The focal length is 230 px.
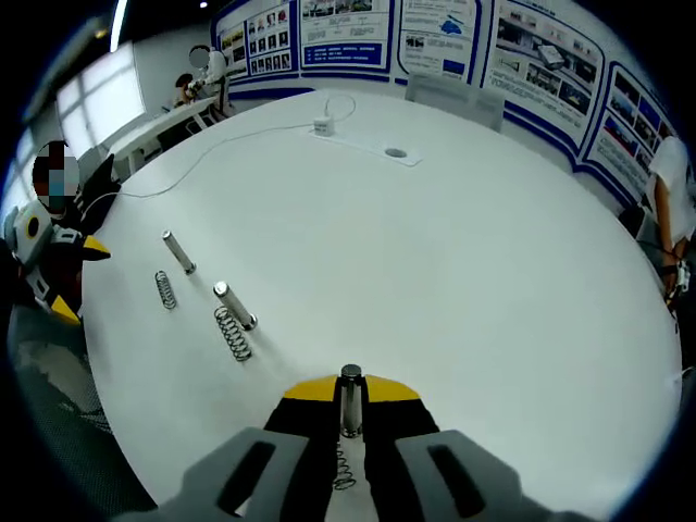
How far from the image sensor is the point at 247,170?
347 millimetres

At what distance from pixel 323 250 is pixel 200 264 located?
14.5 cm

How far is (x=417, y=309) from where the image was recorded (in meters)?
0.197

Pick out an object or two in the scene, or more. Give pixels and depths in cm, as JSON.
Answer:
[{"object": "spring", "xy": [165, 290], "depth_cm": 19.0}]

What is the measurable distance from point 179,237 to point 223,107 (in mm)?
2446

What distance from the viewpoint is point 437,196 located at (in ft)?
0.999

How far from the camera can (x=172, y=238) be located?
0.582 feet

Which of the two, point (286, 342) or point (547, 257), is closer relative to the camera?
point (286, 342)

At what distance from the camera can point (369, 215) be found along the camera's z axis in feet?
0.887

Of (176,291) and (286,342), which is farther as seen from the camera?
(176,291)

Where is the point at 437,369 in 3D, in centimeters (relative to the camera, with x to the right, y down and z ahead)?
(6.9, 8.1, 16.4)

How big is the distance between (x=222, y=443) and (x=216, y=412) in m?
0.027

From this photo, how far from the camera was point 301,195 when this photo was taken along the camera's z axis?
29.6cm

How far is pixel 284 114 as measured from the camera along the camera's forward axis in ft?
1.877

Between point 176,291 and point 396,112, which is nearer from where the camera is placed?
point 176,291

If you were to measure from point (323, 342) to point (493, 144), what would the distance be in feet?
2.301

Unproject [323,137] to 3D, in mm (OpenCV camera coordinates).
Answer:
(-60, -277, 427)

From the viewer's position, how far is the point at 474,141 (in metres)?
0.494
